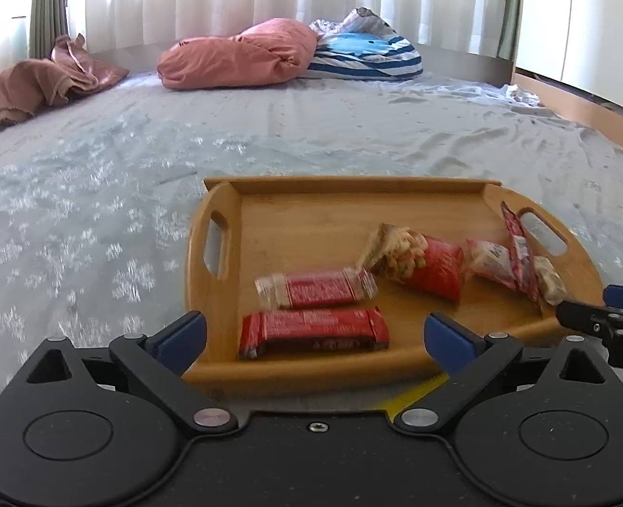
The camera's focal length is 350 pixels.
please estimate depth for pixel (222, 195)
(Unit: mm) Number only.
327
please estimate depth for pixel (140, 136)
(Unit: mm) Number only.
541
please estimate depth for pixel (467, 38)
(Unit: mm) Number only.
1387
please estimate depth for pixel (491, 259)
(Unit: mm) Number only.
264
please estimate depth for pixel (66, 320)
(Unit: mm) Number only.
214
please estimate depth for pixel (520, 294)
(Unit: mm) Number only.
263
